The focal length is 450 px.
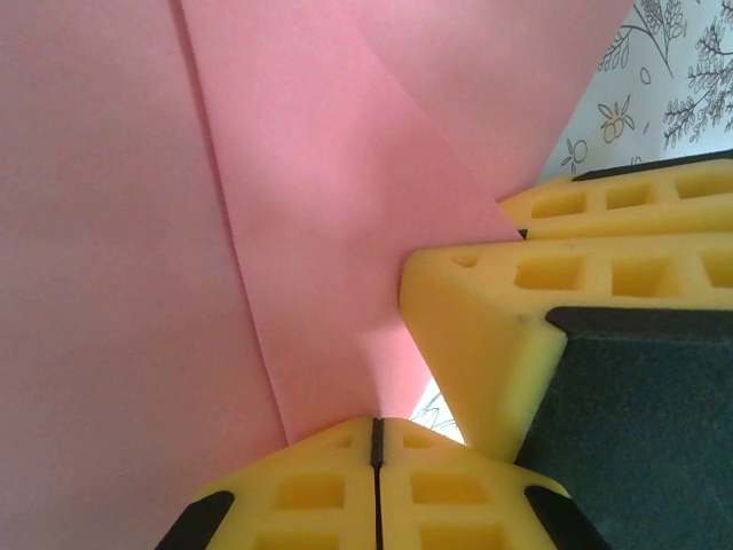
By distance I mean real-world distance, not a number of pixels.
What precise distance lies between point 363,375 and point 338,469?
2.4 cm

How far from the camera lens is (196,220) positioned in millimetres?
65

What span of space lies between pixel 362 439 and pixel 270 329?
0.03 m

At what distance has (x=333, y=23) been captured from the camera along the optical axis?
6.7 cm

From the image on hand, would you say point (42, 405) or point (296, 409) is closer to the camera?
point (42, 405)

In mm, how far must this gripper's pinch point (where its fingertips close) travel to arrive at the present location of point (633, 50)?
114

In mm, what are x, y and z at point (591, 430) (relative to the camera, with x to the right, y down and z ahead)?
(30, 21, 59)

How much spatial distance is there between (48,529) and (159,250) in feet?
0.15

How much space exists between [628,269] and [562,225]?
0.02 m

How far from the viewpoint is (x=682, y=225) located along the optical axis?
69 mm

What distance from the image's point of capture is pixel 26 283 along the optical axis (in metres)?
0.06

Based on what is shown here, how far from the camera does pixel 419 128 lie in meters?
0.08

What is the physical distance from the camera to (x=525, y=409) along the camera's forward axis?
0.203ft

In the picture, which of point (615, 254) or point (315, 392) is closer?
point (615, 254)

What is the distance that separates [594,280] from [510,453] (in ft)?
0.10

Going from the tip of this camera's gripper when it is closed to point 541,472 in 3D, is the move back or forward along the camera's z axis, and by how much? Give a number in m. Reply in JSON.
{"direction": "back", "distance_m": 0.027}

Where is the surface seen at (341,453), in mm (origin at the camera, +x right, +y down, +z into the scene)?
(-5, 30, 74)

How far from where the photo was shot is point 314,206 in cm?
7.4

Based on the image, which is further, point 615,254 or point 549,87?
point 549,87

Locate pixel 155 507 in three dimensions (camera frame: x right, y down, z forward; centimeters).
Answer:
(-3.7, 3.9, 7.5)

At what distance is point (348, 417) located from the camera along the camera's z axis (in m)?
0.09

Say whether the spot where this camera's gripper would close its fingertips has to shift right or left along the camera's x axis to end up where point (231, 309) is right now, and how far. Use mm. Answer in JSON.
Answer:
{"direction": "left", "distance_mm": 24}

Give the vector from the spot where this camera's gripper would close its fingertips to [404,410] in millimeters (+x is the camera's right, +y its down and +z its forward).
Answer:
(6, -4, 7)

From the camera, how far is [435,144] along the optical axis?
0.267 feet

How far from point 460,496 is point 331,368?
1.26 inches
